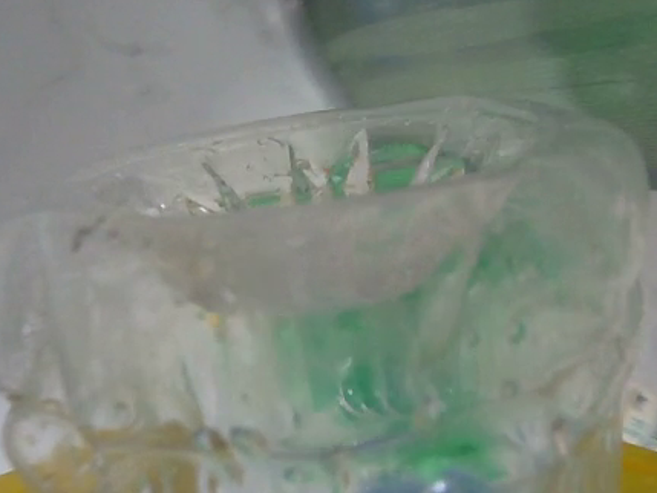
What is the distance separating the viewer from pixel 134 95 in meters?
0.25

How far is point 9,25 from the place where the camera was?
0.23 metres

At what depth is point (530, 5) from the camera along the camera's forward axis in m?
0.16

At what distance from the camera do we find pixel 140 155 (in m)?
0.25

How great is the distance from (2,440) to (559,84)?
9.15 inches

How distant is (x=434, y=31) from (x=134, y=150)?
0.13m

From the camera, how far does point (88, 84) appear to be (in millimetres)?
244

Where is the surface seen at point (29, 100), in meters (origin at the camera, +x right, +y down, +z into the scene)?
(-0.111, -0.055, 0.236)

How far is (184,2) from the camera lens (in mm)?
260

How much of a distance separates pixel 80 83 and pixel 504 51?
0.16 meters

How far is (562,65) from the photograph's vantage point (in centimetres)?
16.5

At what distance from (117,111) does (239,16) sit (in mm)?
69

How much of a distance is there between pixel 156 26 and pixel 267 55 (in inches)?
1.89

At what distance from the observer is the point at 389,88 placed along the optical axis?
24.4cm

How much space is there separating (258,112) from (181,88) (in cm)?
3.4

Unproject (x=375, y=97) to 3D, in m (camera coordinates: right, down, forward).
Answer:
(0.021, -0.063, 0.257)

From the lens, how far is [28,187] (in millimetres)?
236

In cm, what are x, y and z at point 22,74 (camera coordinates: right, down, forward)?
(-11.3, -6.4, 23.4)
